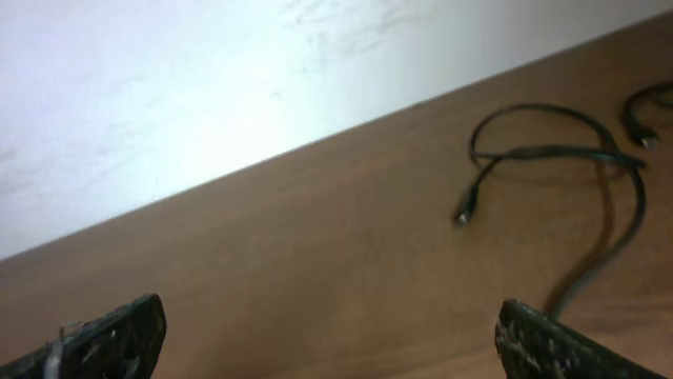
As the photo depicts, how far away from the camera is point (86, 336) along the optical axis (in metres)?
0.067

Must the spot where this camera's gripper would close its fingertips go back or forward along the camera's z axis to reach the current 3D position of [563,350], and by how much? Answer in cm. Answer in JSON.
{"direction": "back", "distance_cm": 2.6}

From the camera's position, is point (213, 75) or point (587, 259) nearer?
point (587, 259)

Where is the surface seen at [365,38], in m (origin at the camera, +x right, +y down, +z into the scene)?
(0.048, -0.224, 0.508)

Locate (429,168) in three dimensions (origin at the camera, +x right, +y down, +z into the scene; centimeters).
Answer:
(12.0, -2.4, 42.6)

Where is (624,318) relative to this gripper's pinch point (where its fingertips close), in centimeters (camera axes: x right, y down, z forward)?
(19.4, 5.2, 13.1)

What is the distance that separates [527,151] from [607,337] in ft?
0.727

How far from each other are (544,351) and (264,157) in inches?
22.11

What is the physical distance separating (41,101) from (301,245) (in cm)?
46.9

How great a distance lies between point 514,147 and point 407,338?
26.3cm

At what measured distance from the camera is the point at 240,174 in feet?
1.958

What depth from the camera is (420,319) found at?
0.903 ft

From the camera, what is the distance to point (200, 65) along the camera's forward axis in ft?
1.668

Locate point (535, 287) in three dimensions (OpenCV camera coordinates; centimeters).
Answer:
(15.7, 7.7, 26.2)

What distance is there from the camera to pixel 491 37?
52.4 cm

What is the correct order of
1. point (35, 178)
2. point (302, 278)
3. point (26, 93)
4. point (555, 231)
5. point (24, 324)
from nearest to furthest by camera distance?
point (555, 231) < point (302, 278) < point (24, 324) < point (26, 93) < point (35, 178)

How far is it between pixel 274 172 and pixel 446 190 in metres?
0.284

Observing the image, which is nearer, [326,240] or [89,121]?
[326,240]

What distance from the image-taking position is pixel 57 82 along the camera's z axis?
50.2 cm

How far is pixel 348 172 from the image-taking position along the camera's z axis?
483 millimetres

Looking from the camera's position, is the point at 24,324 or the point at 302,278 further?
the point at 24,324

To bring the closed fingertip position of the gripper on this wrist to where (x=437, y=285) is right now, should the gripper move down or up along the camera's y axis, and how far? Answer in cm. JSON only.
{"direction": "down", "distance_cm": 4.9}

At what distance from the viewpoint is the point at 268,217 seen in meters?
0.464

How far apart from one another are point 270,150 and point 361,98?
7.01 inches

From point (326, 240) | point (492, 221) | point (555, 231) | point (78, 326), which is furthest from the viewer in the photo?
point (78, 326)

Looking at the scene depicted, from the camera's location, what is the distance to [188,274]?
428 millimetres

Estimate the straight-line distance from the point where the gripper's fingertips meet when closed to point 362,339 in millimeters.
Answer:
207
